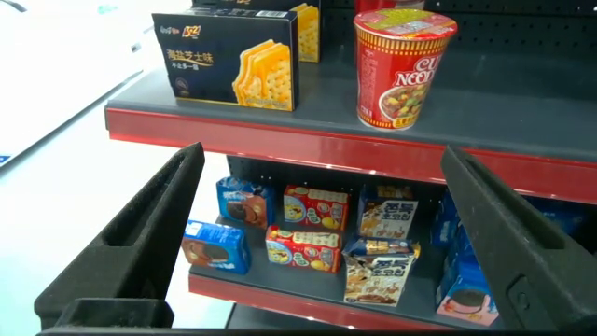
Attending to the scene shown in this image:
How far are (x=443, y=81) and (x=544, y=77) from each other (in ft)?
0.504

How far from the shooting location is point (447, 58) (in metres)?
0.462

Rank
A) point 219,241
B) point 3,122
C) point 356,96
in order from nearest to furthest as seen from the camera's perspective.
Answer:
1. point 356,96
2. point 219,241
3. point 3,122

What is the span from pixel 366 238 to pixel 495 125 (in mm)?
252

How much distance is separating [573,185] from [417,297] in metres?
0.391

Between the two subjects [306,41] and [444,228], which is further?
[444,228]

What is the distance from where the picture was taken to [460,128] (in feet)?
0.976

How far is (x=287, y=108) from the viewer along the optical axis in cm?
32.3

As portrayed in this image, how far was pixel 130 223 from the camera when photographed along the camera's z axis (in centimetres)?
8.8

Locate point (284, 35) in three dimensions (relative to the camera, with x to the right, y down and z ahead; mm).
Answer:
(-14, -129, 289)

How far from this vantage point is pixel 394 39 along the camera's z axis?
0.801 ft

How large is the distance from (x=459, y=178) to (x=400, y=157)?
17.5cm

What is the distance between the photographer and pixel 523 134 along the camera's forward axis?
0.949ft

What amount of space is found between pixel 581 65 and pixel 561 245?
21.32 inches

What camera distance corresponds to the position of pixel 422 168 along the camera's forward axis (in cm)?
28.7

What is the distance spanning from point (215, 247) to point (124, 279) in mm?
458

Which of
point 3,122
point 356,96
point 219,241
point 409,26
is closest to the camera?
point 409,26

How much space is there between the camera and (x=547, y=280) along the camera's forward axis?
2.82 inches

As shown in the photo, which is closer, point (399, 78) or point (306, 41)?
point (399, 78)

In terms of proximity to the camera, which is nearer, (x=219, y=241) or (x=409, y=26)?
(x=409, y=26)

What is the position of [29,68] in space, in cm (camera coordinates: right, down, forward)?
(-141.8, -54.2, 158.7)

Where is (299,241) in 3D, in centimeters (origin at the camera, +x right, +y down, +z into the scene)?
(0.2, 12.3, 53.8)

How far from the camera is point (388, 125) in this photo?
28.9cm
